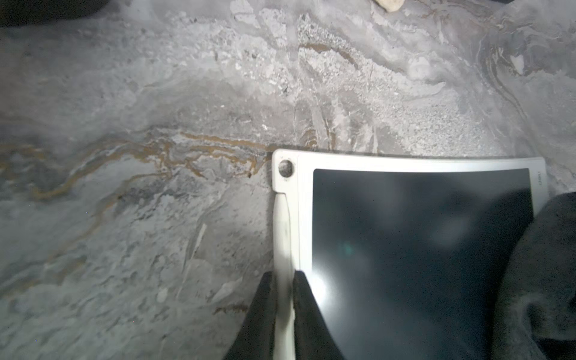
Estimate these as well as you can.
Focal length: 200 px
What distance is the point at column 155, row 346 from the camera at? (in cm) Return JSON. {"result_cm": 7.5}
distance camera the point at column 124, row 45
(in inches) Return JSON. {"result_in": 3.2}
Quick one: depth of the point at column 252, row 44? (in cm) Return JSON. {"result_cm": 10.0}
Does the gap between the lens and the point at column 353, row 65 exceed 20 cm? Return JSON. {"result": false}
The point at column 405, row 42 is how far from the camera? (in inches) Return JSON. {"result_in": 5.3}
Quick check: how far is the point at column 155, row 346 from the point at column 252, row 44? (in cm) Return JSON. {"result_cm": 12.7}
